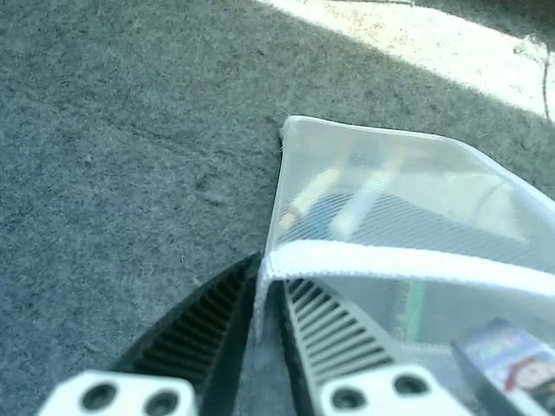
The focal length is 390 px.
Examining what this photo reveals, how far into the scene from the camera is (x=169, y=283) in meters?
0.27

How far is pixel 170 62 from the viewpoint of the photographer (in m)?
0.30

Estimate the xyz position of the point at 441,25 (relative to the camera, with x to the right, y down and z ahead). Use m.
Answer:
(0.130, -0.144, 0.311)

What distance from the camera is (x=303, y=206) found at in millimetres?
258

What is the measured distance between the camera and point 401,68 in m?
0.30

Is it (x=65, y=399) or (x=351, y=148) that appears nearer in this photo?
(x=65, y=399)

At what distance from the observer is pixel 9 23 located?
29.5 centimetres

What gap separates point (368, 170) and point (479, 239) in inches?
3.47

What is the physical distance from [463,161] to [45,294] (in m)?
0.30

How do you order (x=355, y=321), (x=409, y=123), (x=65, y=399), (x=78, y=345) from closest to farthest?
(x=65, y=399)
(x=355, y=321)
(x=78, y=345)
(x=409, y=123)

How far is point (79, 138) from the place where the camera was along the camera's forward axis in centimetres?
28.4

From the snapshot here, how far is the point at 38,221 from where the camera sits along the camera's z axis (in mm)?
273

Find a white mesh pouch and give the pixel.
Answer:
(407, 217)

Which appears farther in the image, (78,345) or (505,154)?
(505,154)

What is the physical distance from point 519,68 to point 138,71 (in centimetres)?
29.6

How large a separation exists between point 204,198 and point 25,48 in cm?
17.7

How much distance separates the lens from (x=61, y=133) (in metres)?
0.28

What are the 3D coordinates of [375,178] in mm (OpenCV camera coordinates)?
(66, -20, 264)
